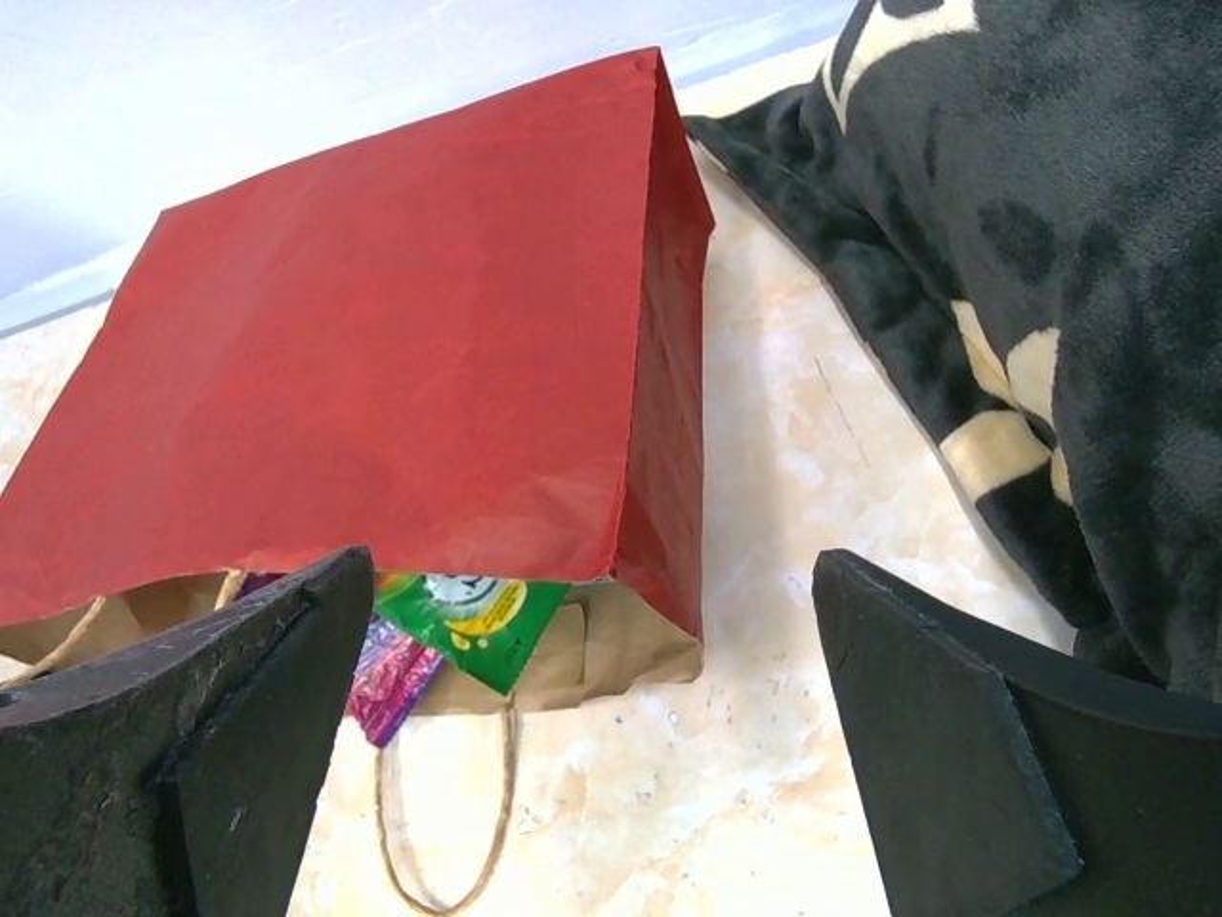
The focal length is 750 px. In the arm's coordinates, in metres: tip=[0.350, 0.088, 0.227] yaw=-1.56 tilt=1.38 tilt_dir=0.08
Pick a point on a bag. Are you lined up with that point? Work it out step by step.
Bag: pixel (413, 344)
Where the gripper would land if lowered vertically: (763, 729)
Offset right in the image ≈ -0.105 m
Offset up in the image ≈ 0.131 m
Image right, in the arm's axes = (cos(yaw), sin(yaw)) = (cos(-1.56), sin(-1.56)) = (0.011, -1.000)
Image up, in the arm's axes = (-sin(yaw), cos(yaw)) = (1.000, 0.011)
Move = offset right * image right + offset up * image up = -0.105 * (0.011, -1.000) + 0.131 * (1.000, 0.011) = (0.130, 0.106) m
New position = tip + move = (0.350, 0.088) + (0.130, 0.106) = (0.480, 0.194) m
Length of the move = sqrt(0.130^2 + 0.106^2) = 0.168 m
Lined up (within 0.02 m)? 0.168 >= 0.02, so no
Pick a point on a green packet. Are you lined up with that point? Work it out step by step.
Green packet: pixel (485, 621)
Where the gripper would land if lowered vertically: (763, 729)
Offset right in the image ≈ -0.101 m
Offset up in the image ≈ 0.037 m
Image right, in the arm's axes = (cos(yaw), sin(yaw)) = (cos(-1.56), sin(-1.56)) = (0.011, -1.000)
Image up, in the arm's axes = (-sin(yaw), cos(yaw)) = (1.000, 0.011)
Move = offset right * image right + offset up * image up = -0.101 * (0.011, -1.000) + 0.037 * (1.000, 0.011) = (0.036, 0.101) m
New position = tip + move = (0.350, 0.088) + (0.036, 0.101) = (0.386, 0.189) m
Length of the move = sqrt(0.036^2 + 0.101^2) = 0.107 m
Lined up (within 0.02 m)? 0.107 >= 0.02, so no
